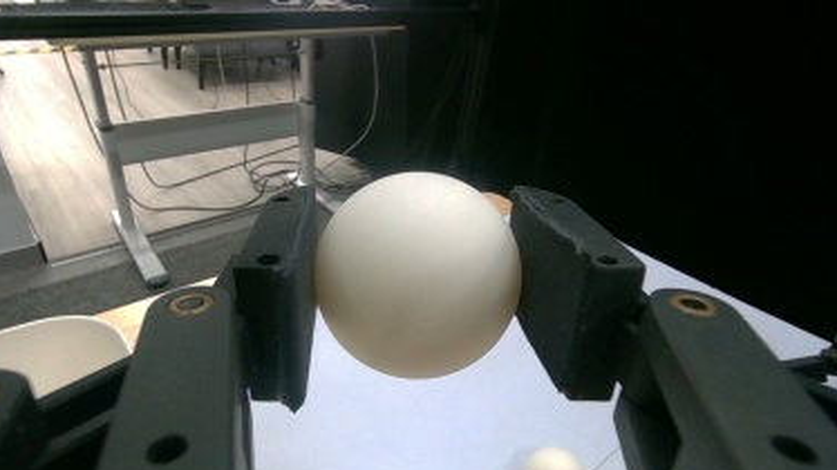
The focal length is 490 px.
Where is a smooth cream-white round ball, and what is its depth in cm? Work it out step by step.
Pixel: (417, 249)
Edge pixels: (418, 173), (418, 377)
Apparent size = 377 - 173 = 204 px
Actual size ≈ 4.5 cm
Distance = focal length × actual size / apparent size = 490 × 4.5 / 204 = 10.8 cm
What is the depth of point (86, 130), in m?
2.649
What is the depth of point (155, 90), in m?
3.295
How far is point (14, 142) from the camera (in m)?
2.456
